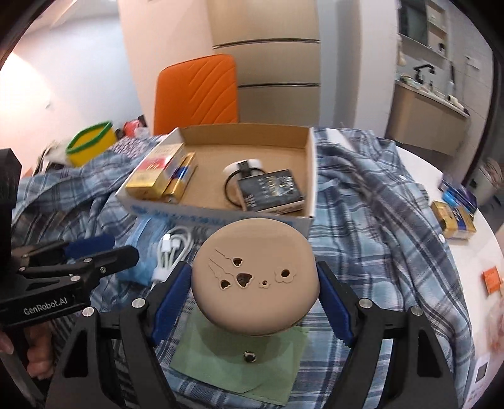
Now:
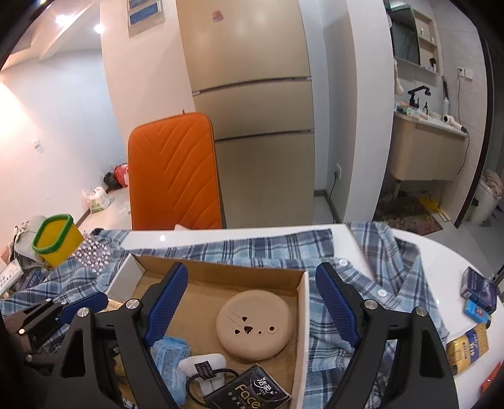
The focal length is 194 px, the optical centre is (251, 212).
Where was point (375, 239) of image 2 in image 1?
[359, 134]
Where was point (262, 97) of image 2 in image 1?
[275, 53]
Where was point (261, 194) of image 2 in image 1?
hidden
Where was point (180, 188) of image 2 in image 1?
[204, 112]
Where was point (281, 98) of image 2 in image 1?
[292, 55]
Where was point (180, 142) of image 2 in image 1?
[207, 76]
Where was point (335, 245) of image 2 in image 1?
[328, 135]
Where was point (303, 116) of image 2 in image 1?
[310, 72]
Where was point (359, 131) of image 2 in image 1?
[361, 92]
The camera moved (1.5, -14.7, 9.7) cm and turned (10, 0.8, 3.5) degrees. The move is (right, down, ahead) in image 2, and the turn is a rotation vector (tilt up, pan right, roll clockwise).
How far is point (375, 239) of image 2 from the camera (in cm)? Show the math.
Same point in image 1: (359, 134)
Lens distortion: too large to triangulate
Depth ≈ 24.0 cm
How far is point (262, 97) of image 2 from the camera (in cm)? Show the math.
Same point in image 1: (275, 53)
Lens distortion: too large to triangulate
Depth ≈ 69.7 cm
